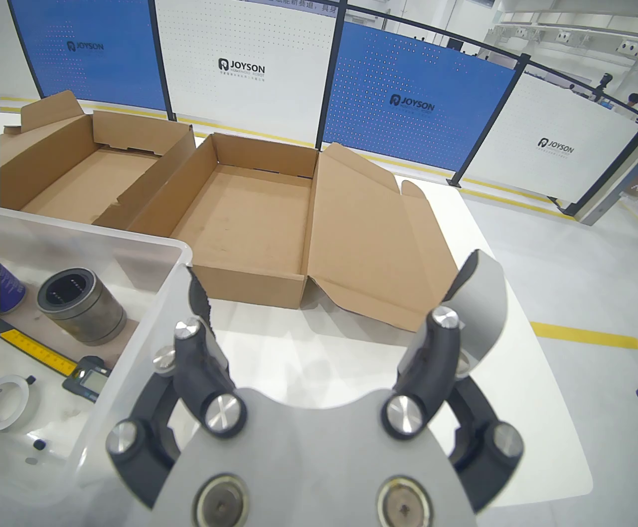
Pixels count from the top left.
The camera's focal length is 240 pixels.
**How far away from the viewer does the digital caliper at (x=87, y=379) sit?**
0.205 m

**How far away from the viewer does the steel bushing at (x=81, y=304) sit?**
0.199 m

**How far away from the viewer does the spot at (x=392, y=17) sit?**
1.702 m

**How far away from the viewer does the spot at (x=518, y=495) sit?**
0.207 m

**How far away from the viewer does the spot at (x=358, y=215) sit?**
0.385 m

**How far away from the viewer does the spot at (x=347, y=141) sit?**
2.327 m

